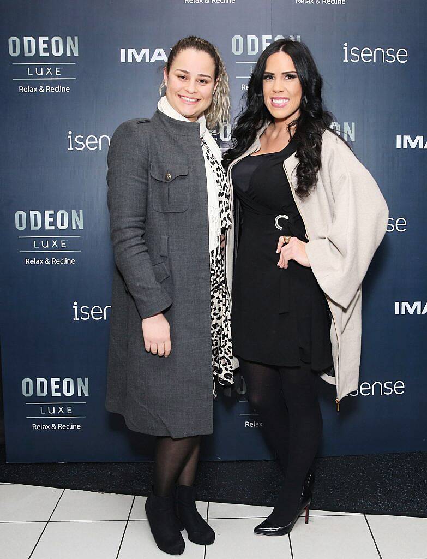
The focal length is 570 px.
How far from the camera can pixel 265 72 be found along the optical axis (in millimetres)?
1899

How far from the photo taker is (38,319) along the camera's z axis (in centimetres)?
250

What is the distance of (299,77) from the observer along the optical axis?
1.85m

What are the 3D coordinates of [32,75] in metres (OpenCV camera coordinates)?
(-0.75, -0.84, 2.36)

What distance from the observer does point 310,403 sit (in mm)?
1973

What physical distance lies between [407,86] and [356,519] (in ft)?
5.74

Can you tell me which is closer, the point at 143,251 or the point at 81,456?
the point at 143,251

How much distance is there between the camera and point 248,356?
6.43 feet

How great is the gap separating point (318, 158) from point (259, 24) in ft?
2.88

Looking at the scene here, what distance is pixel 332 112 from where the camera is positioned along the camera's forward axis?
2.41m

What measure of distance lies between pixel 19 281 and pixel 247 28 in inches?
56.4

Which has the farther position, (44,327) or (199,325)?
(44,327)

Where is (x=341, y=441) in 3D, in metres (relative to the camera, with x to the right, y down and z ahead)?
(0.58, 0.74, 2.62)

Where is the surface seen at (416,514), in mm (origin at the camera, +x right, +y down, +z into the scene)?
(754, 873, 2125)

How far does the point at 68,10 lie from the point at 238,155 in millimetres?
989

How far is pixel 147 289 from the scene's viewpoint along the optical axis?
170cm

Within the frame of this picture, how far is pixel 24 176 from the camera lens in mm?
2412

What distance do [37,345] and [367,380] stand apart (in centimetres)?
148

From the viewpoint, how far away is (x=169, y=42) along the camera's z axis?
7.69ft

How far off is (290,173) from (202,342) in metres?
0.60
